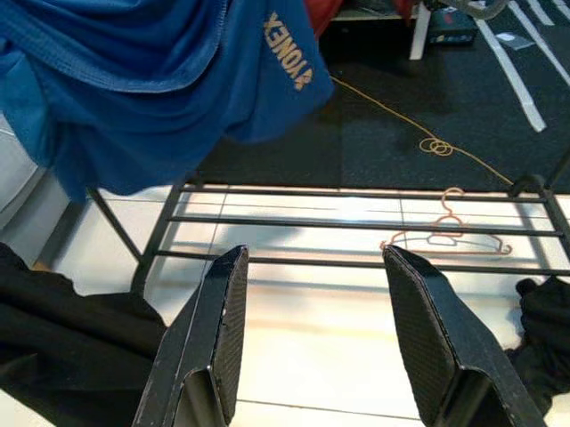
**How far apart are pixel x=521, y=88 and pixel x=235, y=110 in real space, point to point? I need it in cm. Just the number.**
141.9

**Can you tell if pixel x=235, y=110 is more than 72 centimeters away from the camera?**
nope

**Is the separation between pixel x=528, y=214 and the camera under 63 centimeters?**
nope

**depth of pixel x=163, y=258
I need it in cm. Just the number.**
100.2

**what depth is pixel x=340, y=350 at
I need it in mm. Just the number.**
836

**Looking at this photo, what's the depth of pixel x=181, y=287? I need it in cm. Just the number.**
94.4

